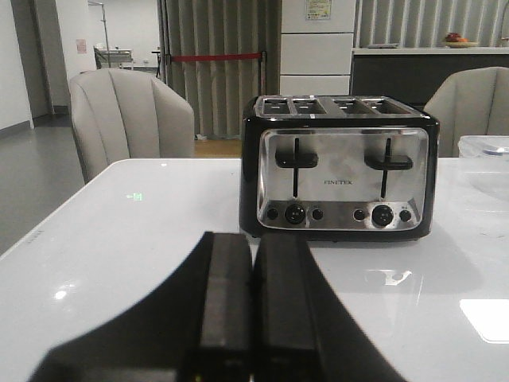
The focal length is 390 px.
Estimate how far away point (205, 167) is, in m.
0.870
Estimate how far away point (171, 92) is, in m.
1.632
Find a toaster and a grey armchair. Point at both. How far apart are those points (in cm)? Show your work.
Toaster: pixel (339, 167), depth ≈ 50.4 cm
Grey armchair: pixel (128, 115), depth ≈ 153.4 cm
Offset across the image ≈ 64.4 cm
Depth offset = 153.4 - 50.4 = 103.0 cm
Distance = √(offset across the image² + depth offset²) = √(64.4² + 103.0²) = 121.5 cm
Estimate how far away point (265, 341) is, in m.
0.071
